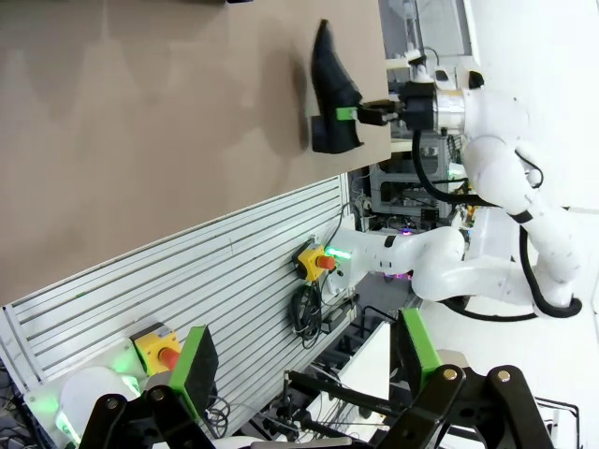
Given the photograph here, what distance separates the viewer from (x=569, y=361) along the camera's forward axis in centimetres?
252.2

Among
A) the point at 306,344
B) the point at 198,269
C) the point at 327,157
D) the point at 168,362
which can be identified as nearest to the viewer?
the point at 168,362

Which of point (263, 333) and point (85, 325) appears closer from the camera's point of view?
point (85, 325)

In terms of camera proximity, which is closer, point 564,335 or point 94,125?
point 94,125

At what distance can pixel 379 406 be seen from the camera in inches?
24.77

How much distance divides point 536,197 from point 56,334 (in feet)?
2.669

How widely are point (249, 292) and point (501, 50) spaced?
3.802 meters

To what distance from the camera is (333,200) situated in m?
1.073

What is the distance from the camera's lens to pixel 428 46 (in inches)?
134.22

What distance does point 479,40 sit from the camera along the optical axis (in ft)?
9.961

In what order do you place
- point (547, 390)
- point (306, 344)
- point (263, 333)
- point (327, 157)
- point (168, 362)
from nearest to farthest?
point (168, 362) < point (327, 157) < point (263, 333) < point (306, 344) < point (547, 390)

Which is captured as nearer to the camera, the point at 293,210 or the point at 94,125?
the point at 94,125

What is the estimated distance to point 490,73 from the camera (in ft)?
10.187

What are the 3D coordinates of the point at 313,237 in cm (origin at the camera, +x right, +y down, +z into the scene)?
(3.3, 2.2, 98.7)

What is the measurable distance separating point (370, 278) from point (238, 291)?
2.538 meters

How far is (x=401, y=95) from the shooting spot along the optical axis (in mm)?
559

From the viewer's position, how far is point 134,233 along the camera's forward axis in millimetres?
414

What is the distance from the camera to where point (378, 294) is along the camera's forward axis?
3.366 metres

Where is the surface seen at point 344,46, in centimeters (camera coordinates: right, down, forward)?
(11.1, -46.9, 78.2)

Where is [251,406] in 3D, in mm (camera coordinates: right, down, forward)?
(-138, 485, 842)

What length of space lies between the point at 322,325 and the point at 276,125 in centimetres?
68.0

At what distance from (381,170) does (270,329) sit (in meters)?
2.236

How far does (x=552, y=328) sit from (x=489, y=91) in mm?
3784
